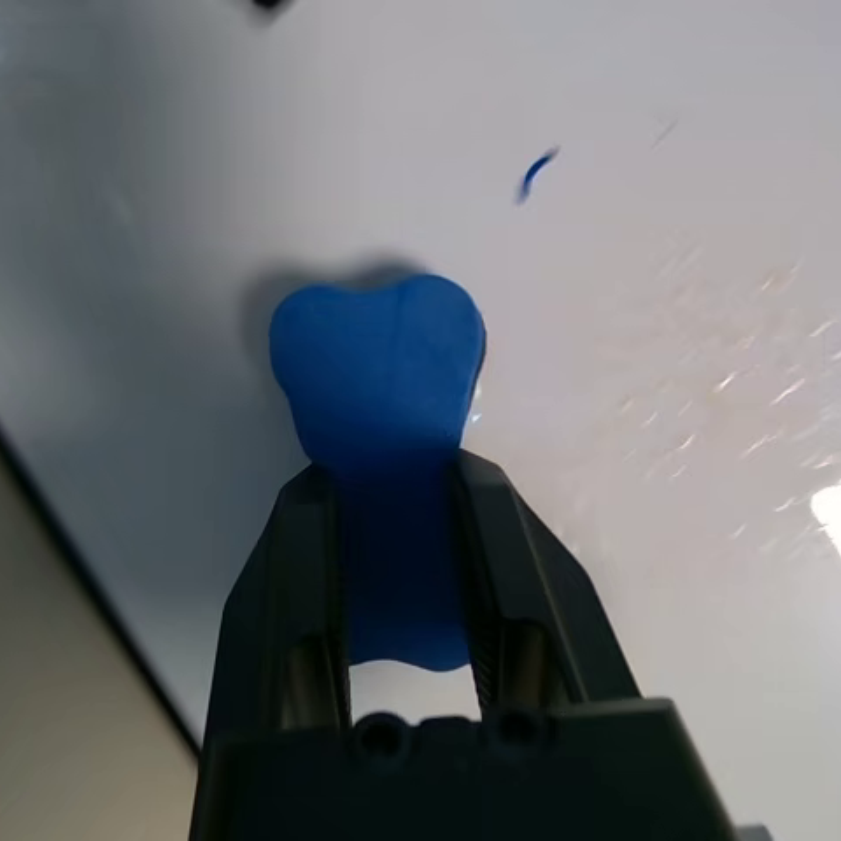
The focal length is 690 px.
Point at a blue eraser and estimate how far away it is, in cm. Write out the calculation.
Location: (375, 368)
Endpoints: (377, 289), (377, 659)
Size in the image = 659 − 289 = 370 px
True size ≈ 7.4 cm
Depth = focal length × true size / size in the image = 690 × 7.4 / 370 = 13.8 cm
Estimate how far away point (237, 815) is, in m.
0.064
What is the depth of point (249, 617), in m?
0.093
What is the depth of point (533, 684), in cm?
9.2
